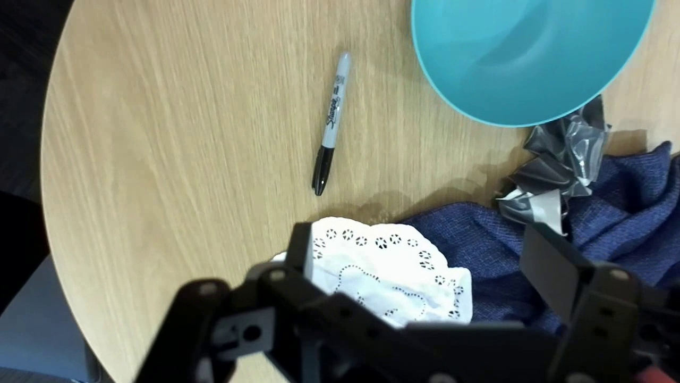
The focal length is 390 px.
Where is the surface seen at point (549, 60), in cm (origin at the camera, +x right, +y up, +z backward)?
(18.1, 11.7, -34.3)

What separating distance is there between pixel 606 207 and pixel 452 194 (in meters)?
0.142

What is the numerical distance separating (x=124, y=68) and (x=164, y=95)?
3.7 cm

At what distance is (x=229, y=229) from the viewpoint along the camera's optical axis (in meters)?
0.402

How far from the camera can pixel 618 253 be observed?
394mm

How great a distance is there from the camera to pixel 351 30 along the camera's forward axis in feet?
1.104

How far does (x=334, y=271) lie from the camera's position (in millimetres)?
422

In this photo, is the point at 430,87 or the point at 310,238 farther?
the point at 430,87

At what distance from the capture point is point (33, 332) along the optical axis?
2.583ft

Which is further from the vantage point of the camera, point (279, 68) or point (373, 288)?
point (373, 288)

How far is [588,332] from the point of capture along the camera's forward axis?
0.084 meters

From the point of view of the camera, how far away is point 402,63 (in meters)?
0.350

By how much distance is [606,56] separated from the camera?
0.314m

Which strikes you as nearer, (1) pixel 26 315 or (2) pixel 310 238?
(2) pixel 310 238

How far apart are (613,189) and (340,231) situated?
0.278 metres

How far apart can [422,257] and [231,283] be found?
207 millimetres

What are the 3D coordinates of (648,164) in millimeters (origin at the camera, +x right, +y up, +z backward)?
(295, 28, -377)

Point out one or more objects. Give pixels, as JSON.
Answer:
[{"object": "white lace doily", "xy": [382, 266]}]
